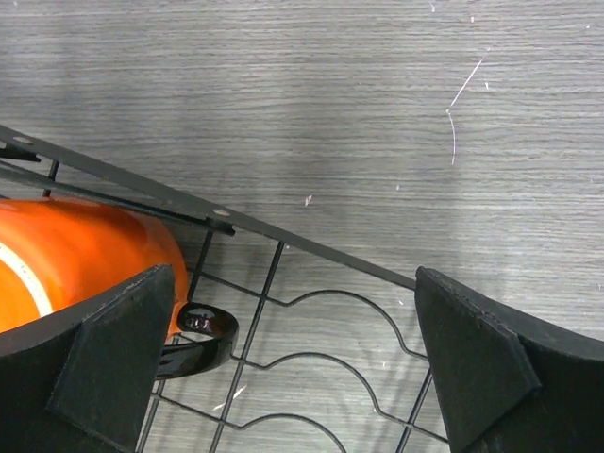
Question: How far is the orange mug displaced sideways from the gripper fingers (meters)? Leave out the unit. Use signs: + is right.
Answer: -0.083

